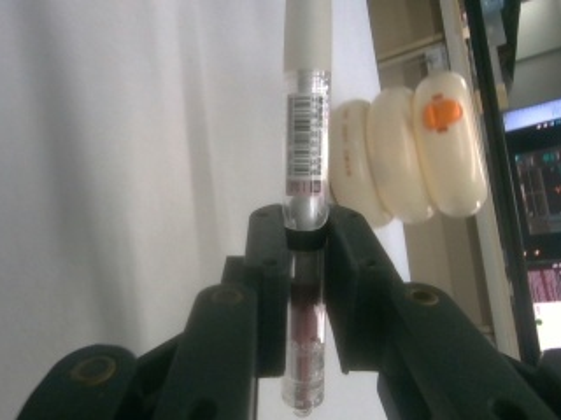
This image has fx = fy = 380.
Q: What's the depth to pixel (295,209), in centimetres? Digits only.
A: 8.4
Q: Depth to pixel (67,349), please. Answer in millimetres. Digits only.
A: 103
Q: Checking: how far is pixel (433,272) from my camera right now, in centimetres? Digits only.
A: 165.4
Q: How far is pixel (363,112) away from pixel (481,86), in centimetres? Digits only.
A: 94.7
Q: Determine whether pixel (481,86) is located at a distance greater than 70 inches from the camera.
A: no
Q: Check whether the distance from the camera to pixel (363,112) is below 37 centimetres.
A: yes
